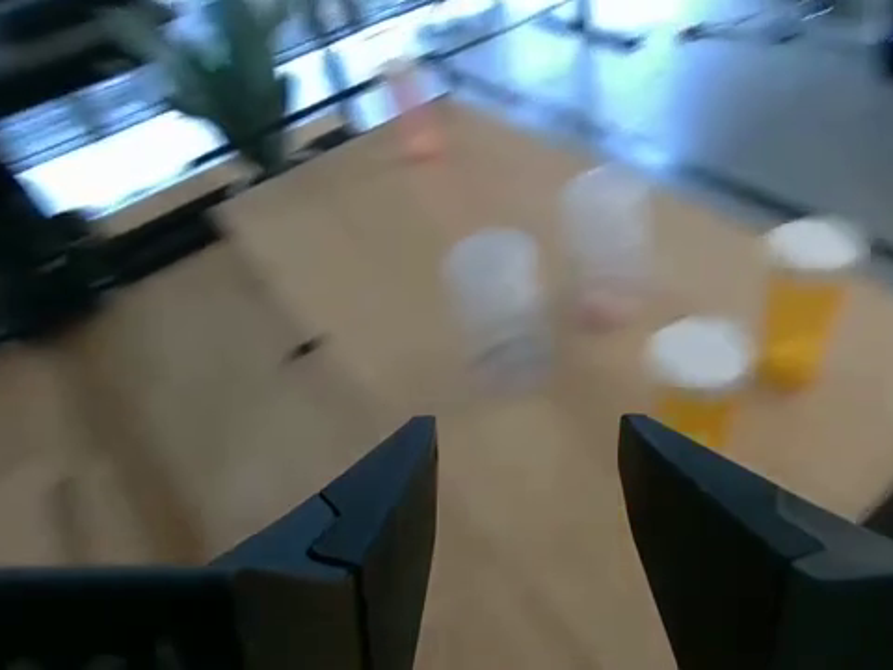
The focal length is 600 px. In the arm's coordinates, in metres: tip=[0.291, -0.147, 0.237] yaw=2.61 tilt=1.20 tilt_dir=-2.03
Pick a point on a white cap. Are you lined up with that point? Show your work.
White cap: at (698, 350)
Where the gripper would land if lowered vertically: (580, 650)
Offset right in the picture: about 0.048 m
Offset up in the picture: about 0.065 m
Picture right, in the arm's axes = (cos(yaw), sin(yaw)) = (cos(2.61), sin(2.61)) = (-0.862, 0.507)
Picture up, in the arm's axes = (-sin(yaw), cos(yaw)) = (-0.507, -0.862)
Move = offset right * picture right + offset up * picture up = 0.048 * (-0.862, 0.507) + 0.065 * (-0.507, -0.862) = (-0.074, -0.032) m
Target = tip + move = (0.291, -0.147) + (-0.074, -0.032) = (0.217, -0.179) m
Distance to move = sqrt((-0.074)^2 + (-0.032)^2) = 0.081 m
Lined up (within 0.02 m)? 0.081 >= 0.02, so no
